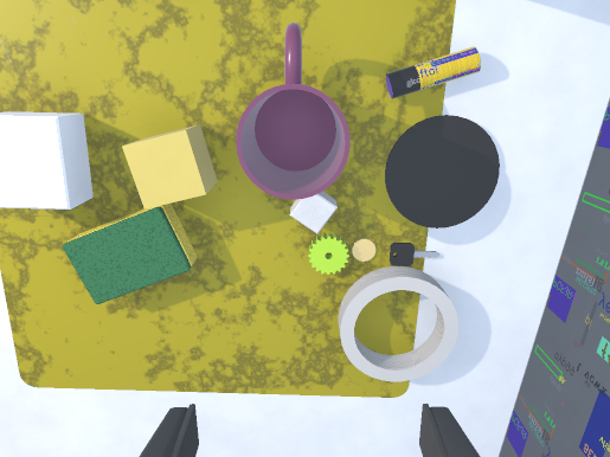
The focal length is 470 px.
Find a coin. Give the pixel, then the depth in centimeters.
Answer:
[364,250], 39.6 centimeters

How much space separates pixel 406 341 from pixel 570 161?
201 millimetres

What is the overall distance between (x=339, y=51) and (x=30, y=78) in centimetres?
23.4

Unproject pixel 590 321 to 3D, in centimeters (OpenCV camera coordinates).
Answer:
(46.4, 15.2, 76.3)

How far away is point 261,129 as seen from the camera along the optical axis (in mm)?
365

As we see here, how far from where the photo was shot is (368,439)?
456 mm

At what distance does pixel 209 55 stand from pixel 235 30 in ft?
0.086

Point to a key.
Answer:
(408, 253)

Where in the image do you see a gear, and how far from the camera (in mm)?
(331, 259), 389 mm

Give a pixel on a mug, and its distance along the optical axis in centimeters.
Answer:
(293,134), 36.6 centimeters

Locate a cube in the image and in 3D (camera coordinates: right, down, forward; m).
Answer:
(314, 211), at (0.007, -0.013, 0.360)

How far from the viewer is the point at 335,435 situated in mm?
454

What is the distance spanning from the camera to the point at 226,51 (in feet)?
1.155

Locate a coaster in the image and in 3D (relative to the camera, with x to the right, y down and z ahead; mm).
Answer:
(442, 171), at (109, -45, 374)

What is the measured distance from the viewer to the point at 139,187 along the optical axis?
0.334 metres

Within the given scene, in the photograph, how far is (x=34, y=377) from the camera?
434mm

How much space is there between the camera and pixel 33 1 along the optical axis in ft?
1.122

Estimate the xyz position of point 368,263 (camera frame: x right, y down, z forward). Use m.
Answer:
(0.055, 0.030, 0.401)

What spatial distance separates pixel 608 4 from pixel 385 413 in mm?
381

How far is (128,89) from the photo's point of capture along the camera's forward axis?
0.360 metres
